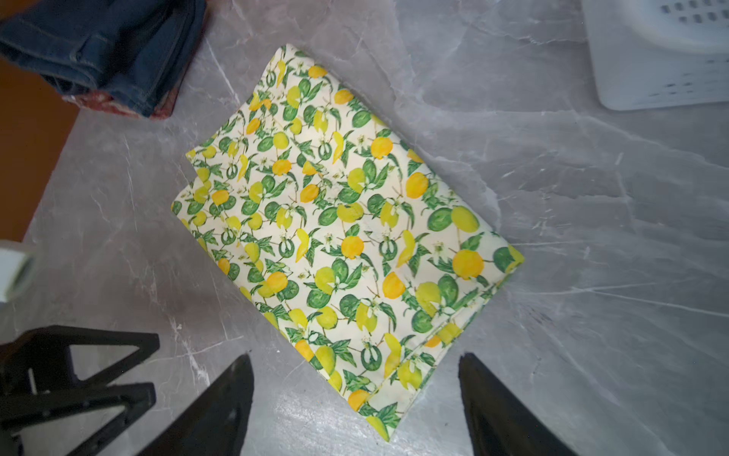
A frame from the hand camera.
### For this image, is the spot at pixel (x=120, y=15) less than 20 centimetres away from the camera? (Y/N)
N

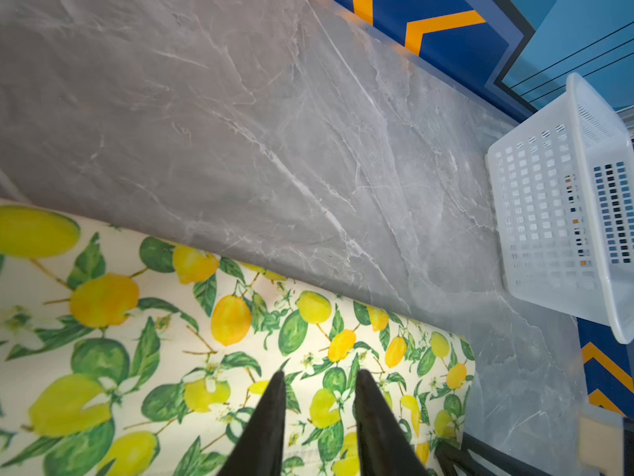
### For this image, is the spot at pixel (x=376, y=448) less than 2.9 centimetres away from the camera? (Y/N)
N

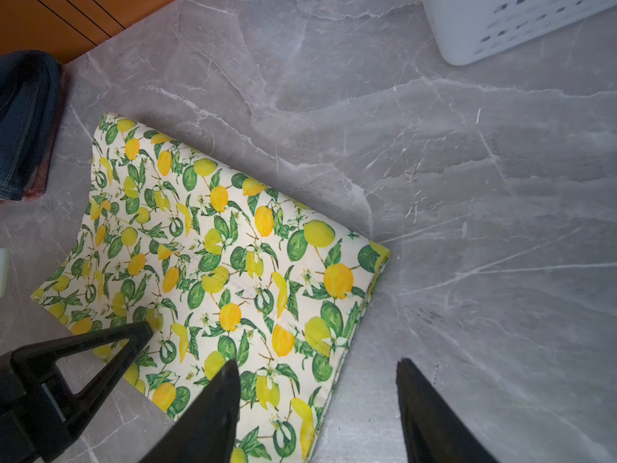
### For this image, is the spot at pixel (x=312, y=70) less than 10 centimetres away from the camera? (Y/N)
N

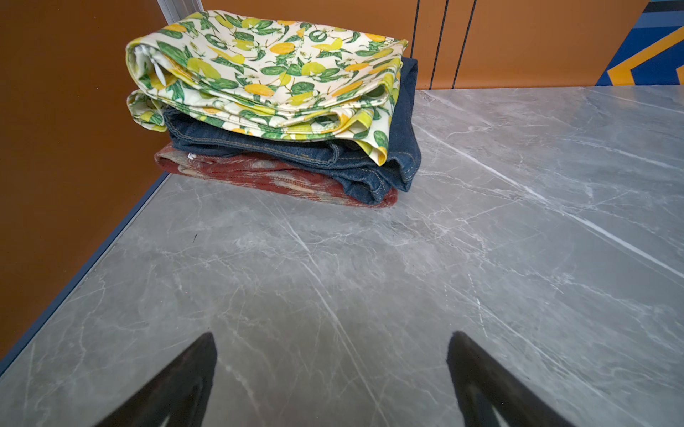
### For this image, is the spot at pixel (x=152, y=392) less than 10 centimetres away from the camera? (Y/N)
Y

